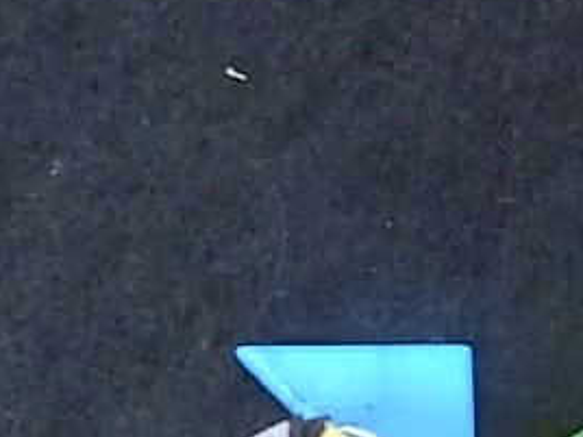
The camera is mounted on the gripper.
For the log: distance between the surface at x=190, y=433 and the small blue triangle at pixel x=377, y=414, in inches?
1.1 inches
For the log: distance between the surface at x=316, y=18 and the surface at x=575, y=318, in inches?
2.4 inches
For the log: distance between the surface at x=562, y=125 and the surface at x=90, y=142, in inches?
2.9 inches
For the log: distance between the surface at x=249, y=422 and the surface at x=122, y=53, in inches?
2.4 inches
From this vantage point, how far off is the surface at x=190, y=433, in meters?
0.144 meters
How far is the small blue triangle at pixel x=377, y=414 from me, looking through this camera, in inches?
5.4 inches
